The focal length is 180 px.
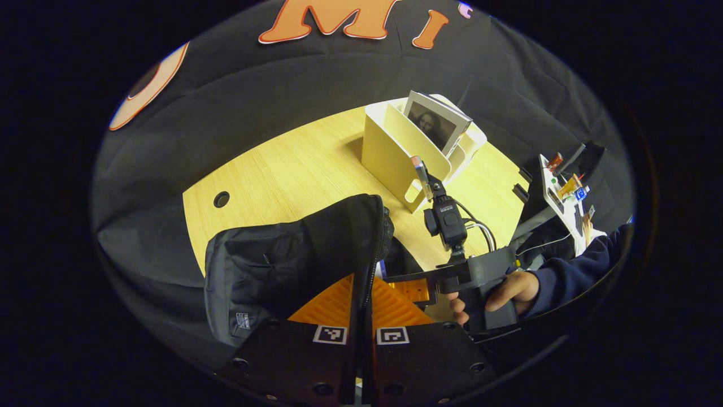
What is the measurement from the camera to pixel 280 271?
0.282 m

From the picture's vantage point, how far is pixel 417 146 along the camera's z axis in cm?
35.4

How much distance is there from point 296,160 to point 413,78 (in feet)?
1.839

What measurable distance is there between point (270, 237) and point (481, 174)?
63.5cm

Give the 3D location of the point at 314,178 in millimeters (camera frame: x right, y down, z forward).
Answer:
(-114, -78, 430)

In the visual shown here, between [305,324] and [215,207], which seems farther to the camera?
[215,207]

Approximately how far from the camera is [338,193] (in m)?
0.420

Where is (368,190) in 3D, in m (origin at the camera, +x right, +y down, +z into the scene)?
(0.020, -0.044, 0.435)

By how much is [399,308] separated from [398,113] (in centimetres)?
39.7

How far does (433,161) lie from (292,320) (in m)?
0.372

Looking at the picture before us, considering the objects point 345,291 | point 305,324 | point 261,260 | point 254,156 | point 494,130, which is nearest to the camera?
point 305,324

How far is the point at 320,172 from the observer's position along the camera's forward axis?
44.1cm

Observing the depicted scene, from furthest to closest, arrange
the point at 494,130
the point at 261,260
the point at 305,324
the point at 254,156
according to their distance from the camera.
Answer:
the point at 494,130, the point at 254,156, the point at 261,260, the point at 305,324

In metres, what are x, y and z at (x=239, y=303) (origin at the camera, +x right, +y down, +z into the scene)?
(-0.213, 0.194, 0.221)

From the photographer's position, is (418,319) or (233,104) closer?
(418,319)

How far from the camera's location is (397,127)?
1.193 ft

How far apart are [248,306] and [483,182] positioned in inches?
27.89

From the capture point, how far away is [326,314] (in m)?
0.080

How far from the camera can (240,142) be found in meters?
0.400

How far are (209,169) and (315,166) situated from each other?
13.27 inches

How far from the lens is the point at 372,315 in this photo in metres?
0.081

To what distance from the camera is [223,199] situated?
1.193ft
